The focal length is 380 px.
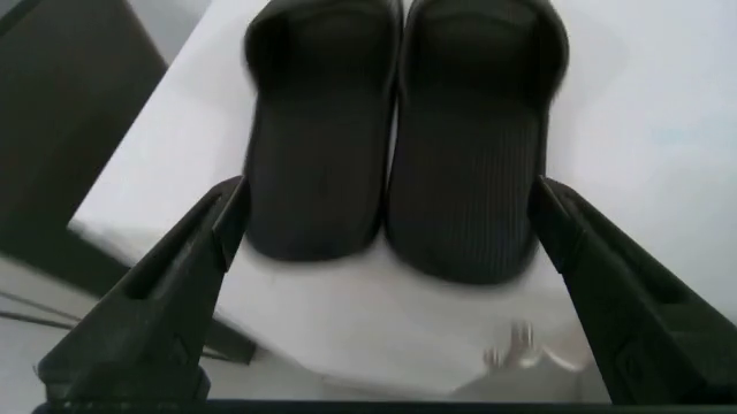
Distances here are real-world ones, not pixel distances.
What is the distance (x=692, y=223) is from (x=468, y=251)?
14.3cm

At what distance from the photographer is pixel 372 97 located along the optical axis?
248 mm

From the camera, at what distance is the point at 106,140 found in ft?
1.498

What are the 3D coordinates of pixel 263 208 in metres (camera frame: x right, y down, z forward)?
(-0.065, 0.002, 0.233)

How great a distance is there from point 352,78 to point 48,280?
1.328 ft

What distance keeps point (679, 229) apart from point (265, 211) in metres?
0.251

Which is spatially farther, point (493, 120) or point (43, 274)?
point (43, 274)

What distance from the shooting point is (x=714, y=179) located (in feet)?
0.776

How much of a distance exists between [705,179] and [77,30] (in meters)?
0.603

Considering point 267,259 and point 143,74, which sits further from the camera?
point 143,74

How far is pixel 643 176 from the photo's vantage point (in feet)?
0.784

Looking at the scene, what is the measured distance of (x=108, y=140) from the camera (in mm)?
460

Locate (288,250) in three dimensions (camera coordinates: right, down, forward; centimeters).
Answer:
(-4.7, 2.6, 22.2)

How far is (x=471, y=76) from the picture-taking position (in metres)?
0.239

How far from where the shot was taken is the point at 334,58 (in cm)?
25.0

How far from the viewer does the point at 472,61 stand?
23.5 centimetres
